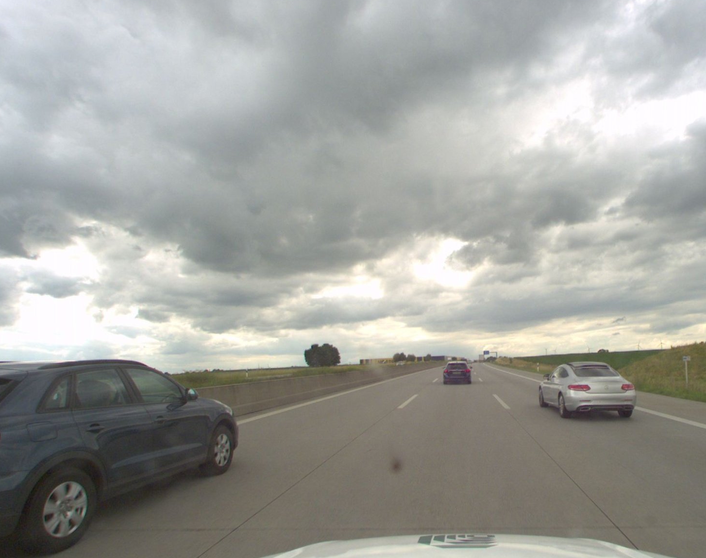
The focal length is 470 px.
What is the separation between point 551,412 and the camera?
39.3ft

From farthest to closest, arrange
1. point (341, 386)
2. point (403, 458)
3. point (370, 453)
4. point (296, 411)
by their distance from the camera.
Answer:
point (341, 386), point (296, 411), point (370, 453), point (403, 458)

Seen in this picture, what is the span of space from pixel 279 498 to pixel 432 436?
4327 mm

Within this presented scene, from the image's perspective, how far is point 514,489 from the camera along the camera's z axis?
4.92 m

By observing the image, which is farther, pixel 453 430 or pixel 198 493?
pixel 453 430

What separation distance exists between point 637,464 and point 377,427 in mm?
5952

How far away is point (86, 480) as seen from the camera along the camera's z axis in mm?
4443

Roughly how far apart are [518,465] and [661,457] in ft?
7.59

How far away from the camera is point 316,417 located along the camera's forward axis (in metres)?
12.9

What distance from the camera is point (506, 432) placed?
8929 millimetres

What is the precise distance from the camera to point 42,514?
4064mm

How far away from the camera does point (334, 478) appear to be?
602cm

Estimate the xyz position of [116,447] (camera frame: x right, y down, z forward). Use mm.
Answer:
(-2185, 1597, 4823)

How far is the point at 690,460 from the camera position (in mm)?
5709

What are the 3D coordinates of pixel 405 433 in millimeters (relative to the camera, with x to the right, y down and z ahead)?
(1097, 3151, 9469)

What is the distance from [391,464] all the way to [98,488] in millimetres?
3498

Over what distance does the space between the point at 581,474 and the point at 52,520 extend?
17.9ft

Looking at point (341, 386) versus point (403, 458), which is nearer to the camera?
point (403, 458)

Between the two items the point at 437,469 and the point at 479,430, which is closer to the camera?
the point at 437,469

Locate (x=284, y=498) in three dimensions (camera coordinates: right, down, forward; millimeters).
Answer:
(-754, 2430, 5273)

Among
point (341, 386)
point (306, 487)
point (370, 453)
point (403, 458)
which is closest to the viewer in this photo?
point (306, 487)

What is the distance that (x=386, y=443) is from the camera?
841cm

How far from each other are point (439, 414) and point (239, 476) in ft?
23.8
